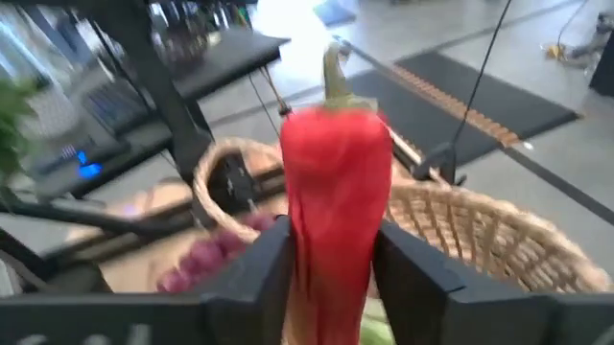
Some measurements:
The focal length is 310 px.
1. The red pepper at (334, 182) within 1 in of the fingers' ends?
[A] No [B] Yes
A
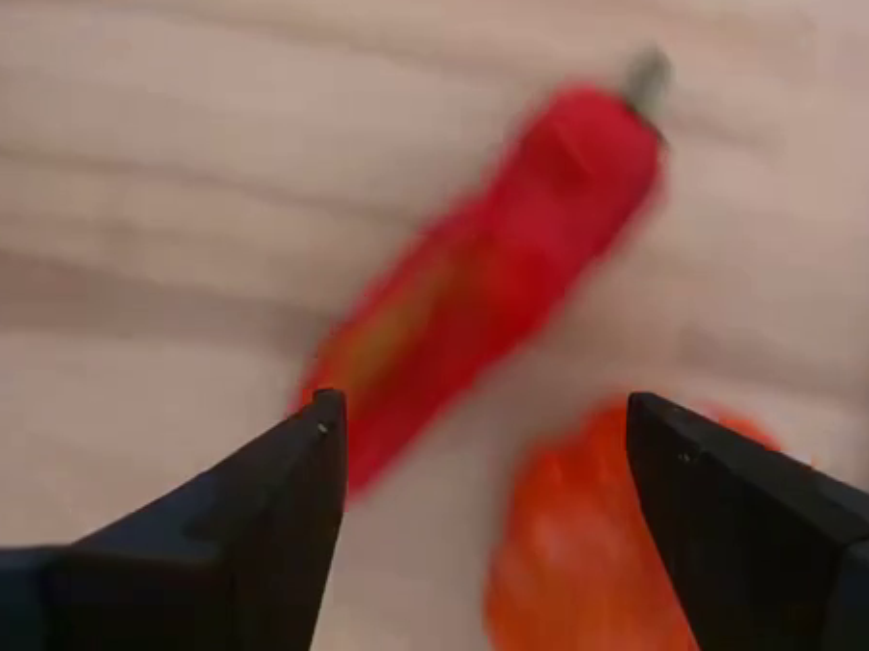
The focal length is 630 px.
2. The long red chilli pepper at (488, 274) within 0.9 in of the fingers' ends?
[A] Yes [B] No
B
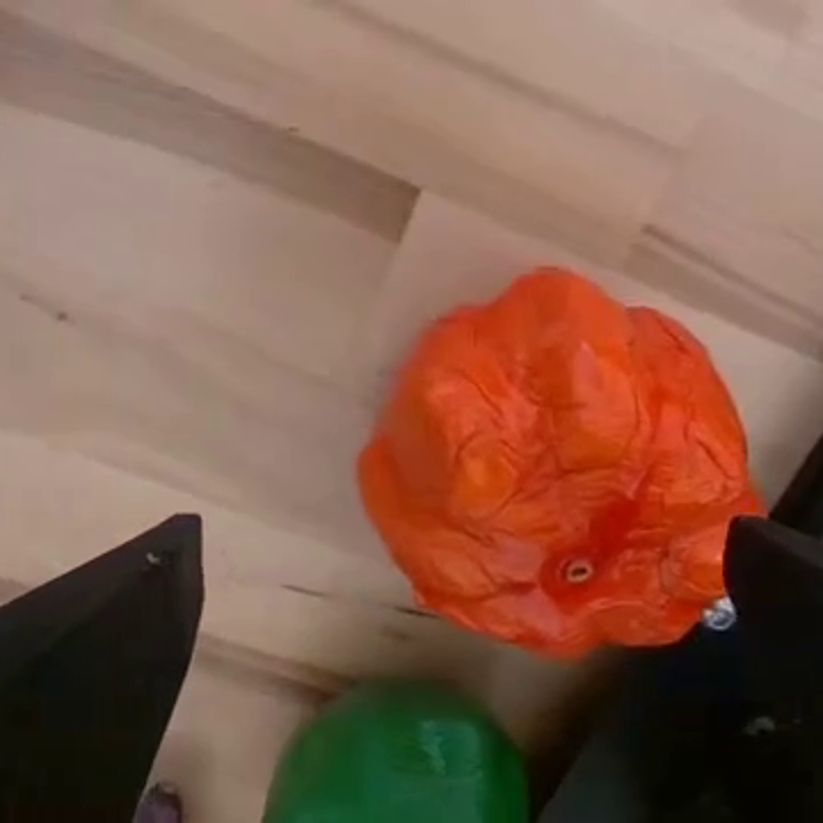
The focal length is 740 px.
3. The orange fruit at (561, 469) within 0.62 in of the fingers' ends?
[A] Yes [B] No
B
